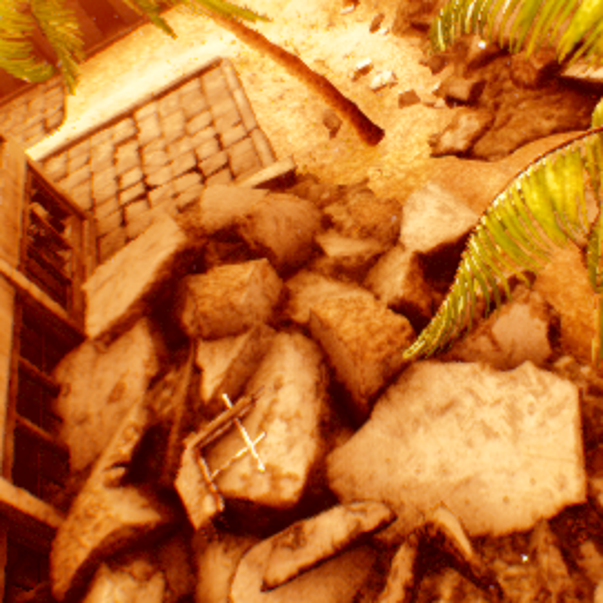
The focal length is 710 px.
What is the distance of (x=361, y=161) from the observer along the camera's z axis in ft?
57.8

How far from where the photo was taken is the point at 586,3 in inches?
191

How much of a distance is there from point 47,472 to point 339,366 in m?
5.63

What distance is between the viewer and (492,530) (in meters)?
10.7

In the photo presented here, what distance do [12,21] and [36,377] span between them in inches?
279

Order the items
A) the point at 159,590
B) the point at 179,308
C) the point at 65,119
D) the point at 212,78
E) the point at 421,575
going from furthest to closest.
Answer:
the point at 65,119 > the point at 212,78 > the point at 179,308 > the point at 159,590 > the point at 421,575

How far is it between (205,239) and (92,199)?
316 inches

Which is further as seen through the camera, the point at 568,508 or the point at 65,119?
the point at 65,119

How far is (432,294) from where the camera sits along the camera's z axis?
13.5 meters

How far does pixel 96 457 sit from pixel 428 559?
671 cm

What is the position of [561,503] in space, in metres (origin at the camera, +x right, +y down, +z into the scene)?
(3.89, 2.91, 10.63)

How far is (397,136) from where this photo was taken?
17.3m

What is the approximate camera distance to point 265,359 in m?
12.8

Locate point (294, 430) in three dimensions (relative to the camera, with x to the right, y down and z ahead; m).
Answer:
(-0.01, 1.93, 11.88)

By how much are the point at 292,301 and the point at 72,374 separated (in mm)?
4843

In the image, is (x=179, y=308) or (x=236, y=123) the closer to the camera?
(x=179, y=308)

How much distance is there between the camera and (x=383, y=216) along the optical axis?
613 inches

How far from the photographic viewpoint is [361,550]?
11119 mm

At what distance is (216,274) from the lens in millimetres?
13500

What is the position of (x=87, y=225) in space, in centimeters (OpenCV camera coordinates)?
(-573, -228, 2072)

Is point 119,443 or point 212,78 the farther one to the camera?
point 212,78

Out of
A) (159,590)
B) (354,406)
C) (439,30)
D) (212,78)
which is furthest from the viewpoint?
(212,78)

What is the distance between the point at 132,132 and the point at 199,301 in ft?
39.8
